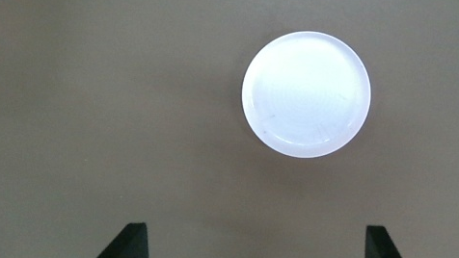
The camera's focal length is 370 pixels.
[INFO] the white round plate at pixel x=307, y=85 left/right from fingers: Right: 4.7cm.
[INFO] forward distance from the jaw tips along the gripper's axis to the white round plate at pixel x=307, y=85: 38.9cm.
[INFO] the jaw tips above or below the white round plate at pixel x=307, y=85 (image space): Below.
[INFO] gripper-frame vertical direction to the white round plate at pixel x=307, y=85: Up.
